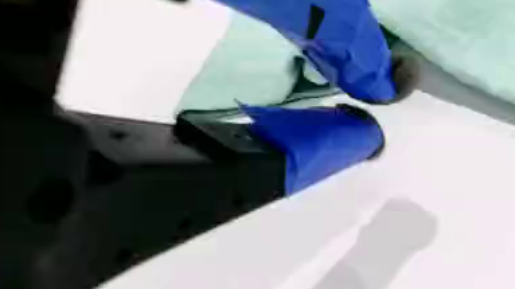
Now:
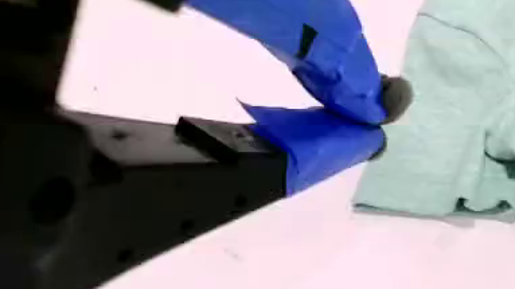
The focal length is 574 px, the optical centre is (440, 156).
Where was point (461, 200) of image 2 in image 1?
hidden
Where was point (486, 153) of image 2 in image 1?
hidden
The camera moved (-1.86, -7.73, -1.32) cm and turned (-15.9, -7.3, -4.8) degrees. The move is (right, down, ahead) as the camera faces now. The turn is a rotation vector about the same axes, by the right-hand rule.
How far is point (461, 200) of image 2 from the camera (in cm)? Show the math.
Match in image 1: hidden, so can't triangulate
Estimated depth ≈ 21.0 cm
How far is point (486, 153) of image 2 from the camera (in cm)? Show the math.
Match in image 1: hidden, so can't triangulate
Estimated depth ≈ 21.4 cm
